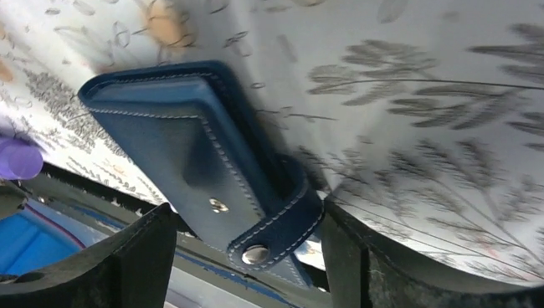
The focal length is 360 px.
Operator: Determine whether the card holder located at (192, 146) is positioned at a distance of less than 300mm from the camera. Answer yes or no.
Robot: yes
Operator: What's the straight distance from the card holder located at (192, 146) over to the spot at (295, 143)? (in mm)
Robot: 35mm
Operator: Is it the spot at (389, 138) or the spot at (295, 143) that's farther from the camera?
Robot: the spot at (295, 143)
Operator: Say which is more distant from the camera: the spot at (164, 45) or the spot at (504, 115).
Robot: the spot at (164, 45)
Operator: Can you estimate how far the spot at (164, 45) is from the spot at (294, 72)? (in mm)
Robot: 45mm
Operator: Please tell me the depth of the spot at (351, 120) as seen from the camera. (in mm)
Robot: 106mm
Operator: Could you estimate how far the spot at (294, 72) is from the camera? (in mm)
Robot: 101mm
Operator: Report the depth value at the spot at (163, 273). (in mm)
Robot: 121mm
